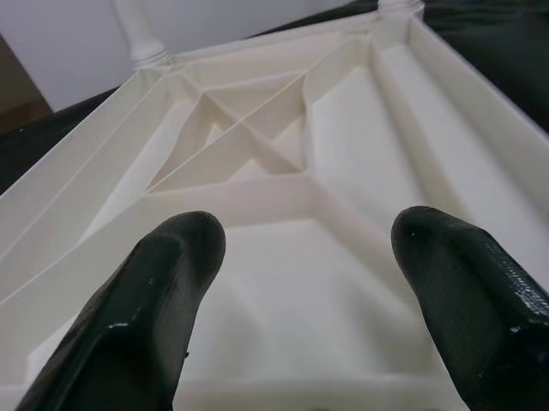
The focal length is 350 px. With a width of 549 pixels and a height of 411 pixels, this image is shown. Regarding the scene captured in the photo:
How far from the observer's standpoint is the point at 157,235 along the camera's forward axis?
7.7 centimetres

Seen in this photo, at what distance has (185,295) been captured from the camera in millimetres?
74

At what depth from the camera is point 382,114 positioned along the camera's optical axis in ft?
0.774

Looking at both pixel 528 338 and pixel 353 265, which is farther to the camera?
pixel 353 265

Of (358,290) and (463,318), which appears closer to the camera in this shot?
(463,318)

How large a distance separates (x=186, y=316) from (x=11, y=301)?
121 mm

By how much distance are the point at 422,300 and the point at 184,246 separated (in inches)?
2.40

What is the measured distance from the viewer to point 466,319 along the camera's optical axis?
6.7 centimetres

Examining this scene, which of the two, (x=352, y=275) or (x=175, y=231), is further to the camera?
(x=352, y=275)

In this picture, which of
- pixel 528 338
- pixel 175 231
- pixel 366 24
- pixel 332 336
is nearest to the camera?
pixel 528 338

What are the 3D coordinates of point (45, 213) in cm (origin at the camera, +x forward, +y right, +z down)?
(19.6, -13.1, 0.3)

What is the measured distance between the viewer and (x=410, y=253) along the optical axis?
9.3 cm

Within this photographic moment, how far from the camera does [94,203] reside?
22.2cm

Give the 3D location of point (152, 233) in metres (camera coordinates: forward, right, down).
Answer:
(0.080, -0.029, 0.006)

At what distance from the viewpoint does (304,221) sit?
0.179 m

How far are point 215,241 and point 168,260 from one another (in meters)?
0.028

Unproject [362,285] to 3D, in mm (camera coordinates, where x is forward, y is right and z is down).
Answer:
(142, 36, 32)

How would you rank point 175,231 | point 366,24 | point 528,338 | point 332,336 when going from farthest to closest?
1. point 366,24
2. point 332,336
3. point 175,231
4. point 528,338

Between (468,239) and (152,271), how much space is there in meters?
0.064

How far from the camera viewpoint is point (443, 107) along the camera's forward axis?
8.35 inches

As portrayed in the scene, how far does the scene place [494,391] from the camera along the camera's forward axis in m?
0.061

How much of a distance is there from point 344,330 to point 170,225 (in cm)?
7.9
